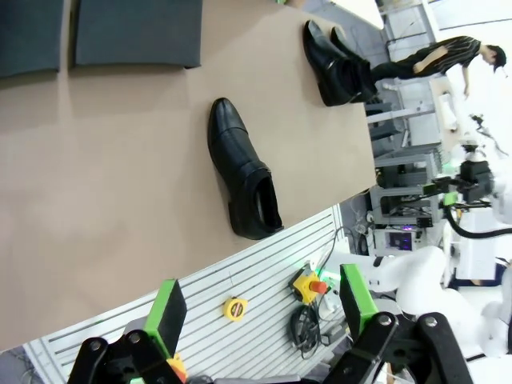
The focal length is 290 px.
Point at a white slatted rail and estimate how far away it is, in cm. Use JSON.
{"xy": [218, 347], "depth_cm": 69.4}
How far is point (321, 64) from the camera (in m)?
0.740
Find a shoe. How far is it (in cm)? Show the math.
Pixel: (254, 219)
Edges: (220, 98), (262, 237)
Size in pixels = √((262 − 220)² + (237 − 98)²) = 145 px
Real size ≈ 27.0 cm
Distance from the camera = focal length × real size / size in pixels = 290 × 27.0 / 145 = 54.0 cm
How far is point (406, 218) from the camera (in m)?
2.543
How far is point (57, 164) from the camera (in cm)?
35.8
